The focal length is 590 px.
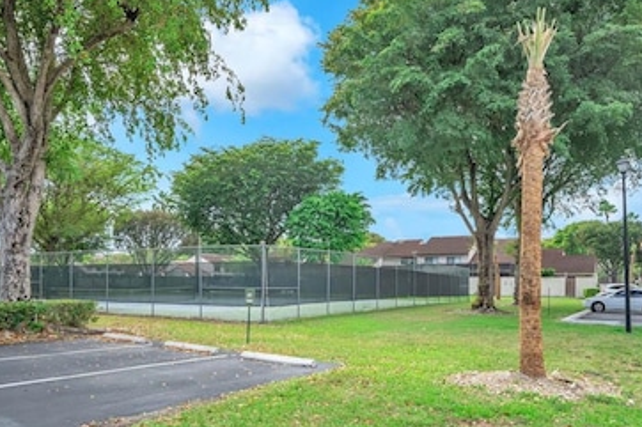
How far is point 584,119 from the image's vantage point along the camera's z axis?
1738 centimetres

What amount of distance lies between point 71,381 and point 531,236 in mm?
6984

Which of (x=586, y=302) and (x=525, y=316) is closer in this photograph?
(x=525, y=316)

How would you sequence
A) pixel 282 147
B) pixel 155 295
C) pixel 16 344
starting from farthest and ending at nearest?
pixel 282 147 → pixel 155 295 → pixel 16 344

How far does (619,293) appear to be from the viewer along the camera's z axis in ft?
90.9

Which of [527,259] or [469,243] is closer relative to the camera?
[527,259]

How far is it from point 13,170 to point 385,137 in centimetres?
1196

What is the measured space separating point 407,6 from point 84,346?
1457 cm

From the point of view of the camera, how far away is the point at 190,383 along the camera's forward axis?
832cm

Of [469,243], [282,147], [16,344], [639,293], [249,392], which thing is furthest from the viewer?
[469,243]

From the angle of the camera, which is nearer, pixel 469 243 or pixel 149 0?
pixel 149 0

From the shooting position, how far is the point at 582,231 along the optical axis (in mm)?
70961

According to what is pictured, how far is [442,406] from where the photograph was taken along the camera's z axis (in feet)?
22.1

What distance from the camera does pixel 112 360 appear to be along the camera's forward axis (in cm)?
1030

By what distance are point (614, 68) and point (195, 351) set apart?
49.8 feet

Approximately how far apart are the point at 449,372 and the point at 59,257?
19.5 m

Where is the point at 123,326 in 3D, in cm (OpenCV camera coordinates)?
(-561, 322, 1625)

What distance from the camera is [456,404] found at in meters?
6.82

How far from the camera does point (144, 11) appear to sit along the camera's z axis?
1286cm

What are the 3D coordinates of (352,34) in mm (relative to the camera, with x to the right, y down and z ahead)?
(1116, -6547, 21969)

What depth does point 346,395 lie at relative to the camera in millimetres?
7337

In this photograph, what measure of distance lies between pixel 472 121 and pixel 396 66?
2.91 meters

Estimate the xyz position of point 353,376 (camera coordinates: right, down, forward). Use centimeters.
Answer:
(49, 249, 879)
